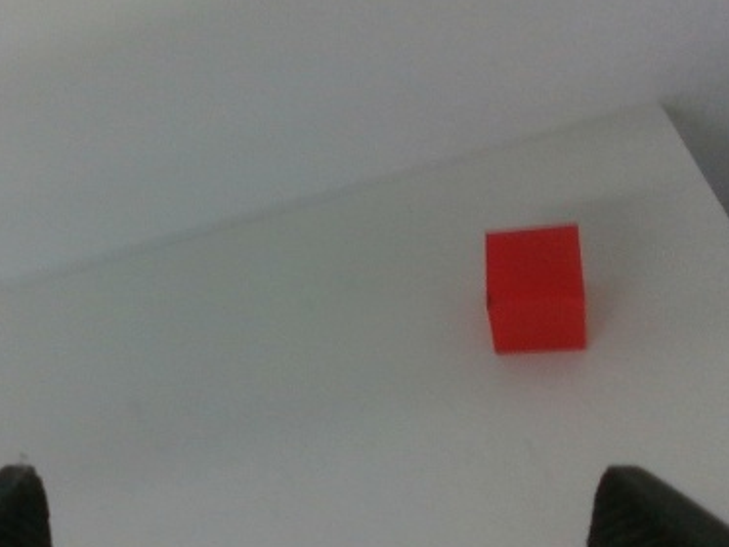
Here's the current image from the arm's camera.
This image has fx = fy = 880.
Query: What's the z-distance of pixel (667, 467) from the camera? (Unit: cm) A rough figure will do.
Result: 47 centimeters
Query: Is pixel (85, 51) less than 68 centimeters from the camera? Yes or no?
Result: Yes
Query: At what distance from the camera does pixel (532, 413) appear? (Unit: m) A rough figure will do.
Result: 0.50 meters
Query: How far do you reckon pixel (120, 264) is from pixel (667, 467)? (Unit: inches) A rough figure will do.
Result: 15 inches
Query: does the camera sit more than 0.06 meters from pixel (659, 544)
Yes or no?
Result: Yes
